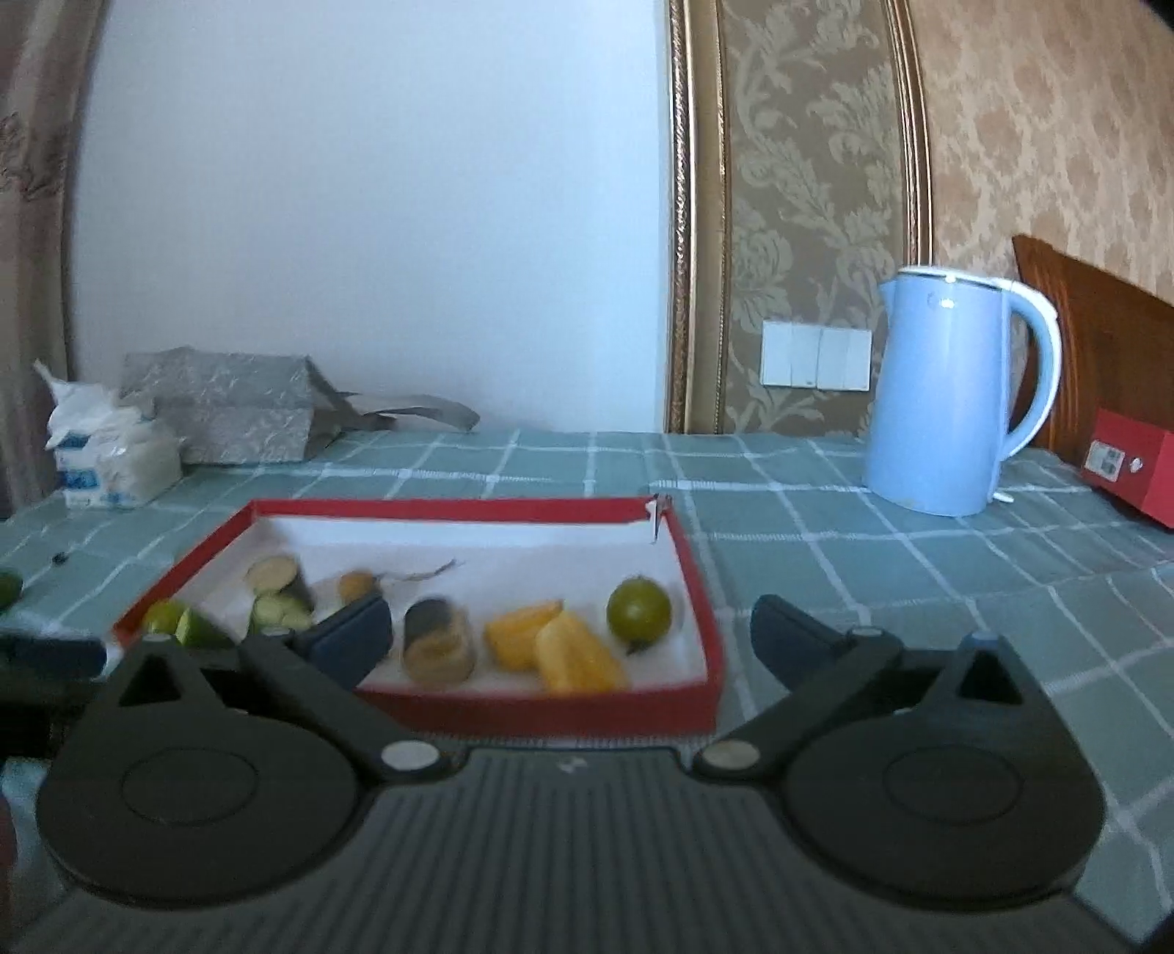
1. Scanning the photo from top to bottom, which of the green round fruit at (x=637, y=607) or the pale blue kettle at (x=939, y=442) would you reach last?
The green round fruit.
2. Reading the photo row by row from the top, which of the pale blue kettle at (x=939, y=442) or the green round fruit at (x=637, y=607) would you reach first?
The pale blue kettle.
3. If the robot grabbed the green round fruit at (x=637, y=607) when it meant to grab the pale blue kettle at (x=939, y=442), did it err to the left or right?
Left.
4. Suppose the green round fruit at (x=637, y=607) leans over sideways onto the pale blue kettle at (x=939, y=442). Which side of the green round fruit at (x=637, y=607) should be propped, right or left, camera's view?
Right.
